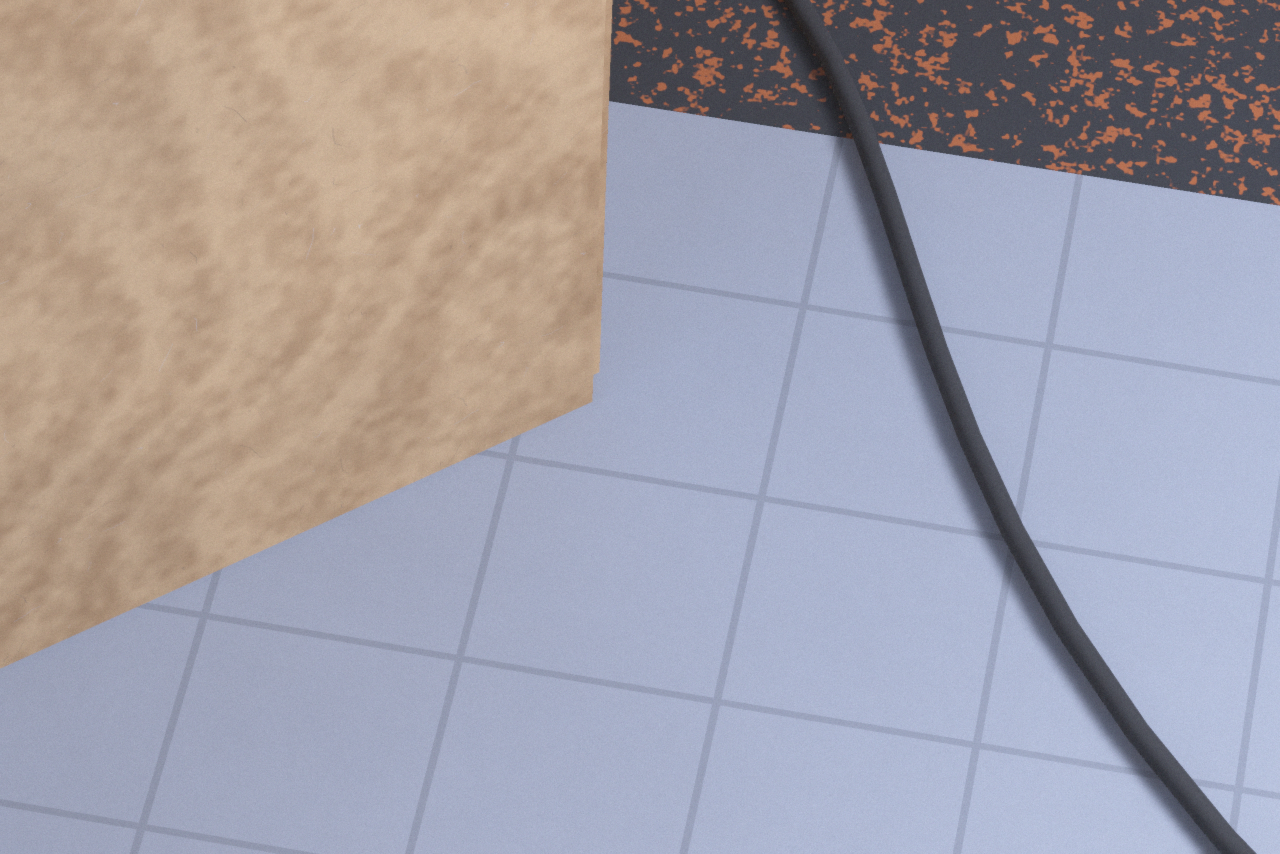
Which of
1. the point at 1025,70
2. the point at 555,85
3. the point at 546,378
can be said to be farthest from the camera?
the point at 1025,70

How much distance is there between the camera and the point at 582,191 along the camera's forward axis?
70.4 cm

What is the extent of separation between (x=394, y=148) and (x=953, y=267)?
4.39 inches

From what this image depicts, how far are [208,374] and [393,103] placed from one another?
46 millimetres

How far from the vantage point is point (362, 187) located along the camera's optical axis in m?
0.677

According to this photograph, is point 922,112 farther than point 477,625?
Yes

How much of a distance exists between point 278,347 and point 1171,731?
0.418ft

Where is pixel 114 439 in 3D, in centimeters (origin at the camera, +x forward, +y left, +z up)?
(68.7, 6.7, -0.2)

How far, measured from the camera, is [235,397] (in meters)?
0.695

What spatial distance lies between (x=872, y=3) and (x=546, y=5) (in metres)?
0.125

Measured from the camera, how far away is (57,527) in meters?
0.694

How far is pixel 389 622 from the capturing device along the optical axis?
2.349ft

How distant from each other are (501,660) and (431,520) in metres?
0.025

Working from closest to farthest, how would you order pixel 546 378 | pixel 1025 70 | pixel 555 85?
pixel 555 85 < pixel 546 378 < pixel 1025 70

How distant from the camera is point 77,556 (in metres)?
0.701

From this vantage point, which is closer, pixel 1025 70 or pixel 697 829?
pixel 697 829

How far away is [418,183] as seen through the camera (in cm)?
68.3

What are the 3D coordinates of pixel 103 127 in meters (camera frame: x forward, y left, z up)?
(0.642, 0.064, 0.036)

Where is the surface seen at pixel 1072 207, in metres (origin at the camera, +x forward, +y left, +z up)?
(0.765, -0.061, 0.031)

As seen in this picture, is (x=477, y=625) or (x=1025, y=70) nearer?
(x=477, y=625)

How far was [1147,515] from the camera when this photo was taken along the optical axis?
0.731 meters

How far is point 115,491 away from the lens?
27.36 inches
